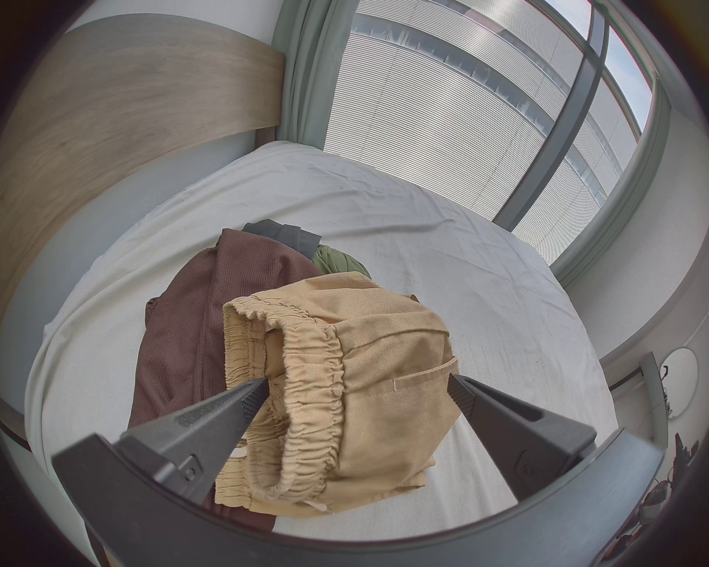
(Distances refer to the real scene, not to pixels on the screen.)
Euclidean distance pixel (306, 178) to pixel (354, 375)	65.1 centimeters
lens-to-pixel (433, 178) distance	108.1 centimeters
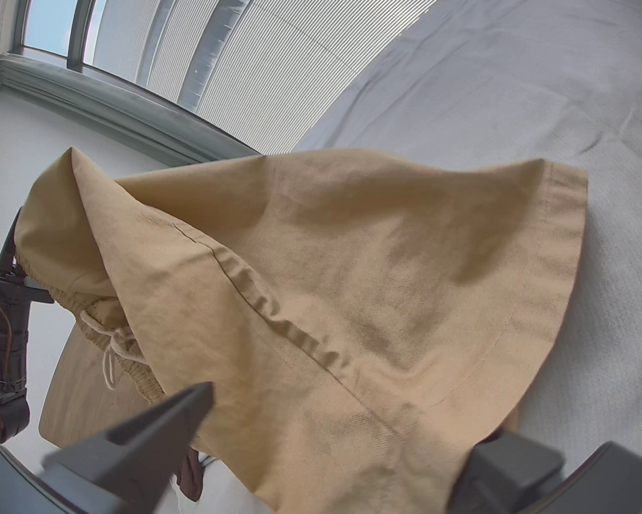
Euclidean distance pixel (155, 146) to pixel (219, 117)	42.1 centimeters
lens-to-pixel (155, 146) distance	103.4 centimeters
